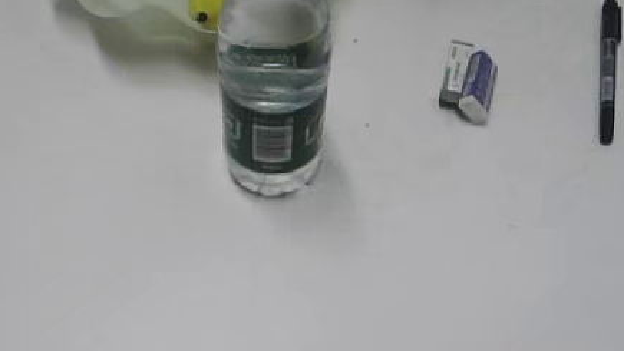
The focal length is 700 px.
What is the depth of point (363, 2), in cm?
52.4
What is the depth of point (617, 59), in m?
0.503
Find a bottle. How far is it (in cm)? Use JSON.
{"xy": [273, 56], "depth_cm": 33.1}
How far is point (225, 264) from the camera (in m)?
0.397
